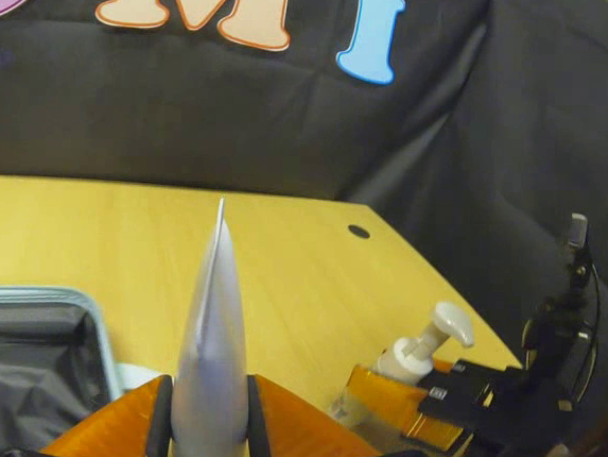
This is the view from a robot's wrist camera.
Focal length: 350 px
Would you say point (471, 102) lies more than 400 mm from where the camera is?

Yes.

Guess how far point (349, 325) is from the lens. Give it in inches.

18 in.

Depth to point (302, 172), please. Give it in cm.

73 cm.

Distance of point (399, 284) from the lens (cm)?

60 cm.

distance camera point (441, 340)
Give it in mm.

233 mm.

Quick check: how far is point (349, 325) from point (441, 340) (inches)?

9 in.

